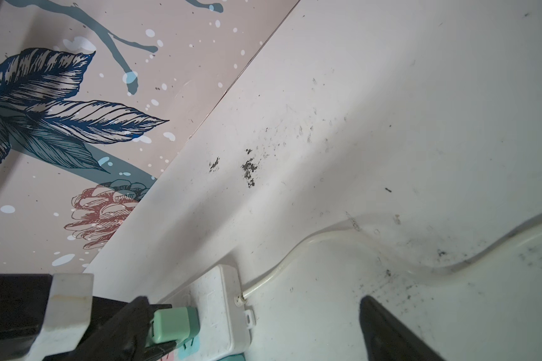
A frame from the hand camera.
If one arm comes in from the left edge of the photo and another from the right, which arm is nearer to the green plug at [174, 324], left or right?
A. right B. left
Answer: B
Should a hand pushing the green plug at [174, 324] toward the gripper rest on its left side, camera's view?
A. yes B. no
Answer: A
